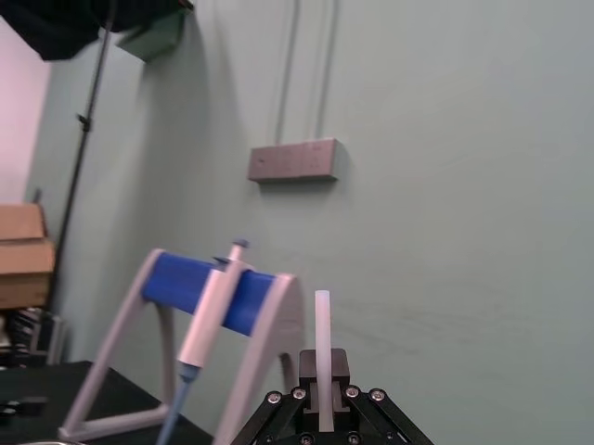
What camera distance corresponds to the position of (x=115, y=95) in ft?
5.453

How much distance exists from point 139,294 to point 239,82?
0.800 meters

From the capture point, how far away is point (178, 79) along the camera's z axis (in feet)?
4.416

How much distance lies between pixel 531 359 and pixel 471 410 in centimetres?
12.9

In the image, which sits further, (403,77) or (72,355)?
(72,355)

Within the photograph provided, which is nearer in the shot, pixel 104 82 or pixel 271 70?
pixel 271 70

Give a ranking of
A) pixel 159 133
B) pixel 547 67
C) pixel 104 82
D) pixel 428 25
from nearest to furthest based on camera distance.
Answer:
pixel 547 67, pixel 428 25, pixel 159 133, pixel 104 82

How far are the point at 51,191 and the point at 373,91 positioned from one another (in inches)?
75.71

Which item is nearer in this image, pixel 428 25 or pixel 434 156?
pixel 434 156

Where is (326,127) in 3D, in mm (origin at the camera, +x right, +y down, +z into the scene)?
(62, -245, 888)

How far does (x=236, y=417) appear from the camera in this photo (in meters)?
0.336

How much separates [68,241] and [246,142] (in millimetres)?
1194

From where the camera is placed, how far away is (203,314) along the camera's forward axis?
0.392m

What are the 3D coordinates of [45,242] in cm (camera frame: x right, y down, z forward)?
(-115.2, 6.4, 163.8)

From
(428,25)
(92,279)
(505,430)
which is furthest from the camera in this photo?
(92,279)

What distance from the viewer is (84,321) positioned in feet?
4.895

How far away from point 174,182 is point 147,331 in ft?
1.687

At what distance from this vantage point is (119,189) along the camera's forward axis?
148.7 cm

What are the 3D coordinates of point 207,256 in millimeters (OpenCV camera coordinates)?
(-275, 83, 1079)

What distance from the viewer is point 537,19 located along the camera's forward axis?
2.106ft

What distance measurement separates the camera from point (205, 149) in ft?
3.834

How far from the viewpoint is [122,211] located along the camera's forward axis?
56.48 inches

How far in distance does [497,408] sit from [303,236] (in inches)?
19.87
